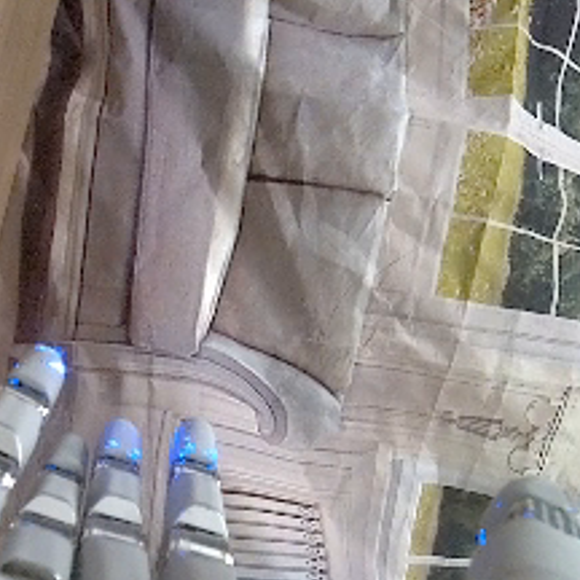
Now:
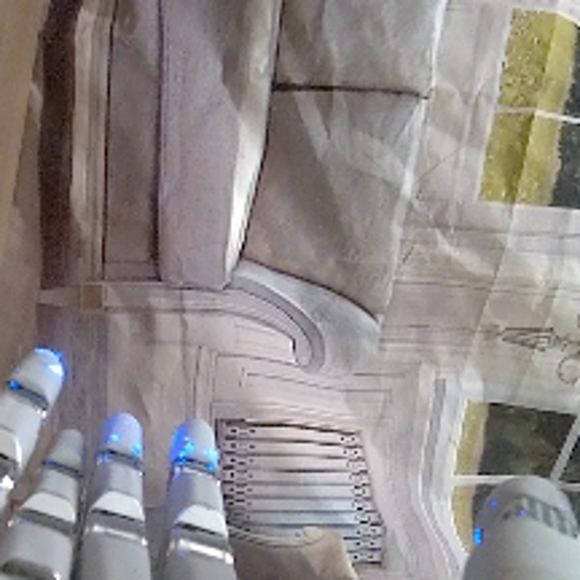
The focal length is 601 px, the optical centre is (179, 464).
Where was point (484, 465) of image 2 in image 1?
[438, 546]
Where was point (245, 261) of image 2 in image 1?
[214, 333]
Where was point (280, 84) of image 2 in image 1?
[255, 175]
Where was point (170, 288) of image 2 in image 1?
[139, 353]
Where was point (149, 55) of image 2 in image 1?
[133, 137]
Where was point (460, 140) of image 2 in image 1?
[419, 240]
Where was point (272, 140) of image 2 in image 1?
[245, 225]
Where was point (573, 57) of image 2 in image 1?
[521, 176]
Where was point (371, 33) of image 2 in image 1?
[340, 138]
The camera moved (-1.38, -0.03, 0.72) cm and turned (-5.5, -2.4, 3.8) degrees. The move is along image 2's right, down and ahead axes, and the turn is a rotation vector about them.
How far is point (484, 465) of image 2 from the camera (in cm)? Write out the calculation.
Same point in image 1: (438, 546)
Lens distortion: small, but non-square pixels can throw off triangulation
Depth by eye ≈ 68.3 cm
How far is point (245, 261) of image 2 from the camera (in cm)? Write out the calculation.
Same point in image 1: (214, 333)
Lens distortion: small, but non-square pixels can throw off triangulation
Depth by eye ≈ 59.9 cm
